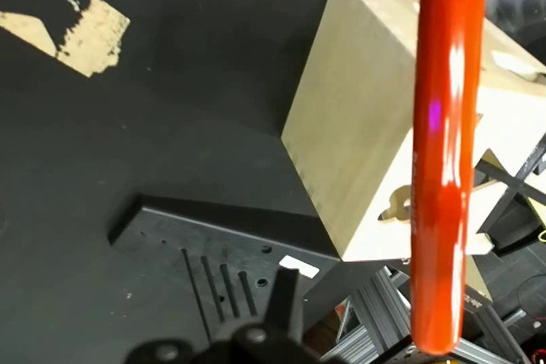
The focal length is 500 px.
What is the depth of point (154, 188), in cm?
41.7
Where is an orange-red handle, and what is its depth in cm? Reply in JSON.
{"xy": [441, 186], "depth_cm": 14.5}
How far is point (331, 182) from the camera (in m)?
0.352
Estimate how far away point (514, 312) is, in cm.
250.4
